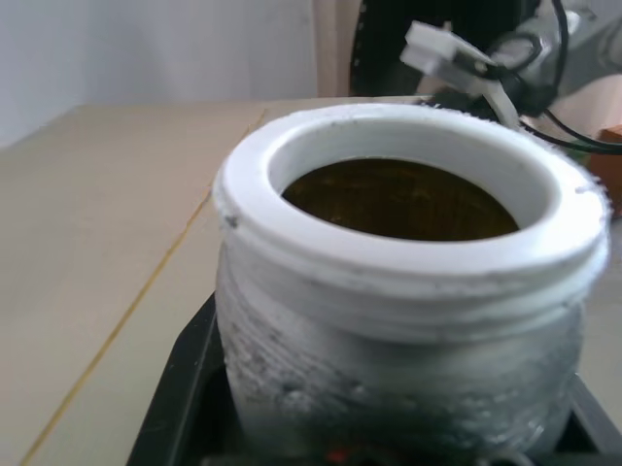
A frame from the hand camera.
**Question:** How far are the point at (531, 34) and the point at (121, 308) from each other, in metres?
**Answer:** 0.371

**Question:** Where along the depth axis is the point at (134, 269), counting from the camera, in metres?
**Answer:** 0.319

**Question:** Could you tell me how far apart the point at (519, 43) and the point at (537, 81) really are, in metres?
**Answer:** 0.033

